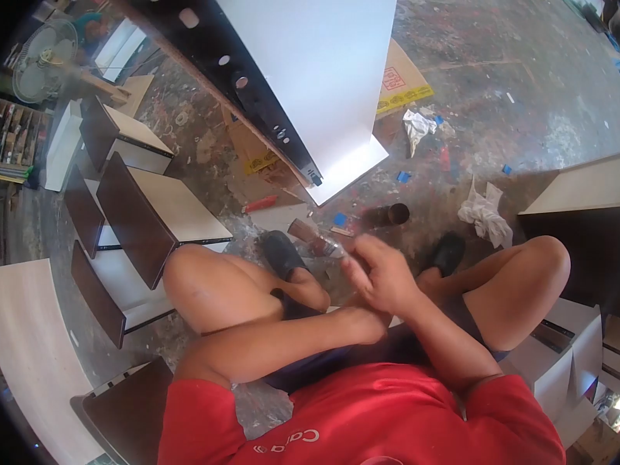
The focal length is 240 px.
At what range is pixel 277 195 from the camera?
82.4 cm

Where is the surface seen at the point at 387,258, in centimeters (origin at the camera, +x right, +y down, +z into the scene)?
(10.9, 3.7, 32.1)

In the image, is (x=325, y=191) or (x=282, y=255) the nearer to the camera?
(x=325, y=191)

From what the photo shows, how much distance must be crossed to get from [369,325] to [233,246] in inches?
26.04

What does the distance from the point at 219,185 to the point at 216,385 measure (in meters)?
0.772

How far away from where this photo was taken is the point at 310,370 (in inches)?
16.81

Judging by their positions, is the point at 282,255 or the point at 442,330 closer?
the point at 442,330

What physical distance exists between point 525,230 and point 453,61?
802mm

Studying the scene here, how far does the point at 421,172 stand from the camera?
75.1 cm

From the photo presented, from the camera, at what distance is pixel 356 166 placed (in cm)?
32.4

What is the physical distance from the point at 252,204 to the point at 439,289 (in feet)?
2.213

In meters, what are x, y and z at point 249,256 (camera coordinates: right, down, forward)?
(-0.228, 0.089, 0.870)

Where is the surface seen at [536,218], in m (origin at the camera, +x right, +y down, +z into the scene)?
(0.926, -0.049, 0.644)

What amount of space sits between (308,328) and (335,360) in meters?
0.164

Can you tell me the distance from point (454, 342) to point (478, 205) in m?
0.605

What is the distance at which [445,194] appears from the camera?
2.398 feet

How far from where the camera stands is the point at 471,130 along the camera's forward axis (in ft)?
2.324

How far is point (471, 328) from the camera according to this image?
38.9cm

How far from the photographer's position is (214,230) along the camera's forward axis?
0.755m

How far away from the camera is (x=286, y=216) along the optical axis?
0.835 meters
